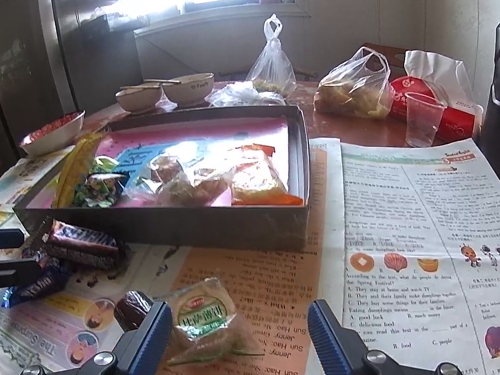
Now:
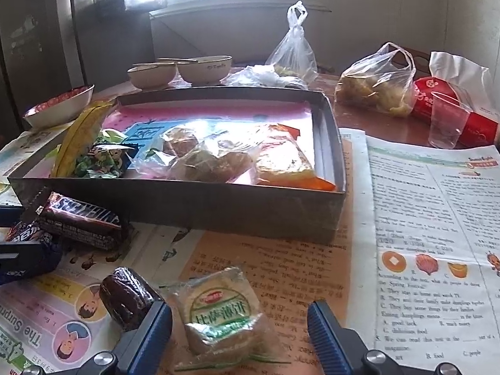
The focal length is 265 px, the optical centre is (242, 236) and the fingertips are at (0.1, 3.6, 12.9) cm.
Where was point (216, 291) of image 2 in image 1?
[198, 298]
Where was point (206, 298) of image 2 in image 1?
[190, 304]
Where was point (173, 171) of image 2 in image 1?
[160, 197]
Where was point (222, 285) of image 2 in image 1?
[203, 292]
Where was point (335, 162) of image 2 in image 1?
[305, 176]
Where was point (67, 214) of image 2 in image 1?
[71, 240]
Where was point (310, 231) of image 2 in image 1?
[282, 242]
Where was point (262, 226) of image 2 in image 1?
[239, 240]
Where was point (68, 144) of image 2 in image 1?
[66, 175]
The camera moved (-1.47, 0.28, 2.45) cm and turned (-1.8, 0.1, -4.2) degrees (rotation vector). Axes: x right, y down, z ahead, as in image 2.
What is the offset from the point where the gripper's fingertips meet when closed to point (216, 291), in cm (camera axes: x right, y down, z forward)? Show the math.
Match in image 1: (198, 298)
Lens distortion: small
With the camera's turn undone = (198, 298) rotated by (1.8, -0.1, 4.2) degrees = (194, 286)
Disparity in x = 194 - 216 = -22 px
Pixels from centre = 194 - 242 = -48 px
Depth = (focal length * move right - pixels from centre * move ahead) / disparity = (265 * (-1.47) - (-48) * 2.45) / (-22) = (-389.55 - (-117.6)) / (-22) = -271.95 / (-22) = 12.4 cm
Right of the camera = (x - centre x) * depth / focal length = (216 - 242) * 12.4 / 265 = -1.2 cm
Down from the camera = (y - centre y) * depth / focal length = (291 - 236) * 12.4 / 265 = 2.6 cm
Offset = (right, down, depth) - fingertips = (-1.2, 2.6, 12.4) - (0.1, 3.6, 12.9) = (-1.3, -1.0, -0.5) cm
If I closed now, would that point be between the fingertips? maybe
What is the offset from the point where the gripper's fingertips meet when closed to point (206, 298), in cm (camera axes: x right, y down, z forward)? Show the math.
Match in image 1: (190, 304)
Lens distortion: small
With the camera's turn undone = (190, 304) rotated by (1.8, -0.1, 4.2) degrees = (185, 291)
Disparity in x = 185 - 206 = -21 px
Pixels from centre = 185 - 242 = -57 px
Depth = (focal length * move right - pixels from centre * move ahead) / disparity = (265 * (-1.47) - (-57) * 2.45) / (-21) = (-389.55 - (-139.65)) / (-21) = -249.9 / (-21) = 11.9 cm
Right of the camera = (x - centre x) * depth / focal length = (206 - 242) * 11.9 / 265 = -1.6 cm
Down from the camera = (y - centre y) * depth / focal length = (298 - 236) * 11.9 / 265 = 2.8 cm
Offset = (right, down, depth) - fingertips = (-1.6, 2.8, 11.9) - (0.1, 3.6, 12.9) = (-1.7, -0.8, -1.0) cm
If I closed now, would that point be between the fingertips? maybe
